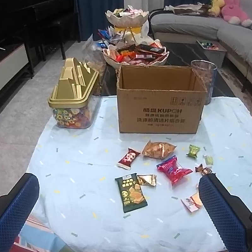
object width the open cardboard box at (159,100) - 232 millimetres
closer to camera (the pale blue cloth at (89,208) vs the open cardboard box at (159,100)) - the pale blue cloth
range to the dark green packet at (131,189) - 411 millimetres
